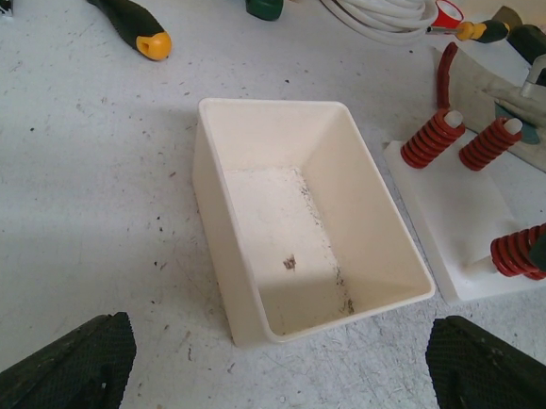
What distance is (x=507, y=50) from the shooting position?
2.026 ft

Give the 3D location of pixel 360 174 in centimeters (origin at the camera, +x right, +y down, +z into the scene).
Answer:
(6.0, -2.0, 25.0)

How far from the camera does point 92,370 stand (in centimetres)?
7.7

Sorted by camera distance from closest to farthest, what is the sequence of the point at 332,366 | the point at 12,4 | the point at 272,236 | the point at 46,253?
1. the point at 46,253
2. the point at 332,366
3. the point at 272,236
4. the point at 12,4

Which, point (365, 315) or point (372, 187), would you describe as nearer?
point (365, 315)

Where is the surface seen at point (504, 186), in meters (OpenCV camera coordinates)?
(0.263, -0.021, 0.409)

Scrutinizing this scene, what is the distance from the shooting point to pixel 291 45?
402mm

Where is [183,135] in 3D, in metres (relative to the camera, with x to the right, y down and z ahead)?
(-0.070, -0.054, 0.291)

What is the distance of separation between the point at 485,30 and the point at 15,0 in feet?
2.03

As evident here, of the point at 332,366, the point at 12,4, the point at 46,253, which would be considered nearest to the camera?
the point at 46,253

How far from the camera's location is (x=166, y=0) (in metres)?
0.37

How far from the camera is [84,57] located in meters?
0.30

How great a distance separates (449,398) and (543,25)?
872 millimetres

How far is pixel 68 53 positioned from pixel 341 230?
254mm

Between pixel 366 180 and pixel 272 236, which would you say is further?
pixel 272 236

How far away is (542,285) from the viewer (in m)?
0.33

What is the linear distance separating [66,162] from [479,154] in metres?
0.36

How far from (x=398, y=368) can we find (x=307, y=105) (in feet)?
0.64

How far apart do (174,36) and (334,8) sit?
223 mm

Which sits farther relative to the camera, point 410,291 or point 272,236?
point 272,236

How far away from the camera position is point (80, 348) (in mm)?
72

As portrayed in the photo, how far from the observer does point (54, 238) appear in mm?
220

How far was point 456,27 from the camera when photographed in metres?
0.56
